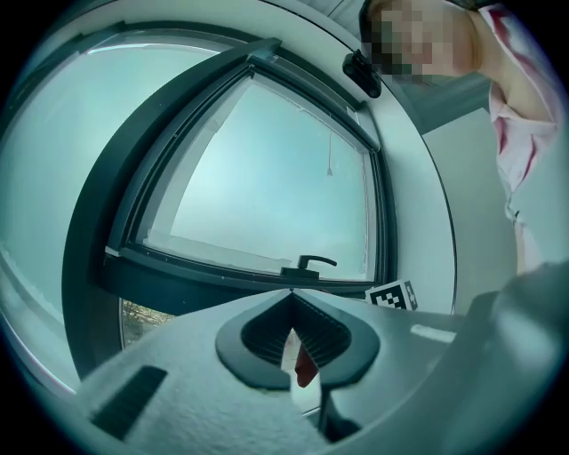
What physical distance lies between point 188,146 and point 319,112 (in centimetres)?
60.1

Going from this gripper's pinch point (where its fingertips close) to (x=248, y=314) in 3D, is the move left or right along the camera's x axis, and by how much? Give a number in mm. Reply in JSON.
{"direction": "left", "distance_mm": 32}

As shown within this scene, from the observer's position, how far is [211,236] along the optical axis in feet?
0.964

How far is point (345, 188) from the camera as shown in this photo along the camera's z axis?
1.895 ft

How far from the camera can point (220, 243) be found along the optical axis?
302mm

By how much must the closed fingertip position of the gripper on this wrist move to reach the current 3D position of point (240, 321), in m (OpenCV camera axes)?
(-0.034, -0.001, -0.048)

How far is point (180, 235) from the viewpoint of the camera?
261 millimetres

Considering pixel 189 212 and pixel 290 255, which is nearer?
pixel 189 212

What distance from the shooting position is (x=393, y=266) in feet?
1.610

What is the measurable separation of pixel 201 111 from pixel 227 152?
0.141m

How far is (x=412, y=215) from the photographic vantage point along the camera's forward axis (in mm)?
495

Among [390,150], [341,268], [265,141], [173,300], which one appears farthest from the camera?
[390,150]

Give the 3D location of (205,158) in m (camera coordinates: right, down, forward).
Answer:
(-0.225, -0.183, 0.312)

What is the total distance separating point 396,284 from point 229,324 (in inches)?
9.31

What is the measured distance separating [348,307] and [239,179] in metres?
0.371

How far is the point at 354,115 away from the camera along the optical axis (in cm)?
94.0

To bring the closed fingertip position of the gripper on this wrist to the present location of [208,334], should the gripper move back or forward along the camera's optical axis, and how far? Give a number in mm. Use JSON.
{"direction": "back", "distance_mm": 62}

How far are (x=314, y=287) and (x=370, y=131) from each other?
1.097 meters

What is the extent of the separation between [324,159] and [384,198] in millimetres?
366

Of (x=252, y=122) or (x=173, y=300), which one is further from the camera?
(x=252, y=122)

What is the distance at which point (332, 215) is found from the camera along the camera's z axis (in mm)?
502

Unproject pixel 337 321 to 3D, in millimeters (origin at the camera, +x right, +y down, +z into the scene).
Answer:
(27, 53, 62)

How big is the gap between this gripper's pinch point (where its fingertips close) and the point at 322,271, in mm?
353

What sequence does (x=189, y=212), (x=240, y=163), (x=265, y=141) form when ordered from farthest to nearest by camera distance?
(x=265, y=141), (x=240, y=163), (x=189, y=212)

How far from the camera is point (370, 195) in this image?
0.643 metres

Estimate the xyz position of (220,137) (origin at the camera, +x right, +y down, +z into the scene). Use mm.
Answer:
(-206, -266, 337)
